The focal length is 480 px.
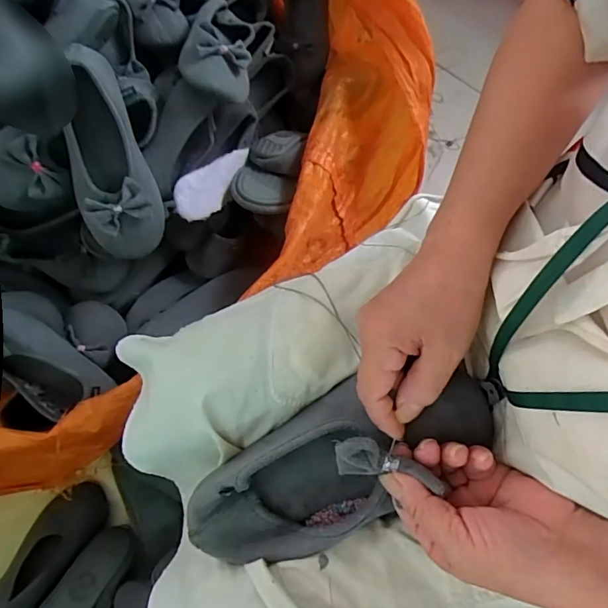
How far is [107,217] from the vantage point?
1.870 feet

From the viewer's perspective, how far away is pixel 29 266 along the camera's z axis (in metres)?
0.72

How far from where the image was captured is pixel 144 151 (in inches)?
24.97

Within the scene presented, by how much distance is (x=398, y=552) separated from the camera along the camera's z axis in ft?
1.12

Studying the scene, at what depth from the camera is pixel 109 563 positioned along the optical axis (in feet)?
2.15

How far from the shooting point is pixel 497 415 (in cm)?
34.1

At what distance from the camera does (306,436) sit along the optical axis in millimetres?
348

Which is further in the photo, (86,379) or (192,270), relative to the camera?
(192,270)

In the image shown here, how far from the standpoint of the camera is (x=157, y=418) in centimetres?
38.5

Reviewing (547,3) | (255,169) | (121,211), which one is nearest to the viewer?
(547,3)

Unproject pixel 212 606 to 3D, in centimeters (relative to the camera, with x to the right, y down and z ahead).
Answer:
(-6.7, 22.2, 35.0)

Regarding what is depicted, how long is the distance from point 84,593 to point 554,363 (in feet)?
2.21

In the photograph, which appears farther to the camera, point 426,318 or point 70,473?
point 70,473

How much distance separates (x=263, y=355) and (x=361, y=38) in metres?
0.72

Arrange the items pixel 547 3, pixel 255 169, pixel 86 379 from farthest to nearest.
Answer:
pixel 255 169, pixel 86 379, pixel 547 3

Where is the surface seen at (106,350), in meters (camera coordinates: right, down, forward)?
(-0.285, 0.067, 0.689)

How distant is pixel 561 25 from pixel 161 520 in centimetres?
75.8

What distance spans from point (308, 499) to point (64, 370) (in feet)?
1.35

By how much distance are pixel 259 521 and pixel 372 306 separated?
18.8 centimetres

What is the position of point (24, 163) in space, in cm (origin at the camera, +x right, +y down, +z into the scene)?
(-33.3, -16.7, 56.7)

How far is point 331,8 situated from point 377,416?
85.6 centimetres

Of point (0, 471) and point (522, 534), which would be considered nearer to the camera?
point (522, 534)

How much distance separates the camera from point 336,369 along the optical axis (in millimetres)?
376
